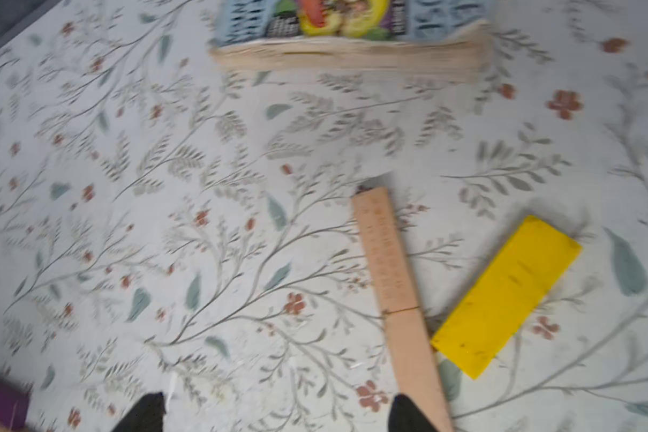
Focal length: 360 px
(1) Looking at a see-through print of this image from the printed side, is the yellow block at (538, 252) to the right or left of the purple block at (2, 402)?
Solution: right
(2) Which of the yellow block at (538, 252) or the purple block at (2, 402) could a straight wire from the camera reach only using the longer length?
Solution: the purple block
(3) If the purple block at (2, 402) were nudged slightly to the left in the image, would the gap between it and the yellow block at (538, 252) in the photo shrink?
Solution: no
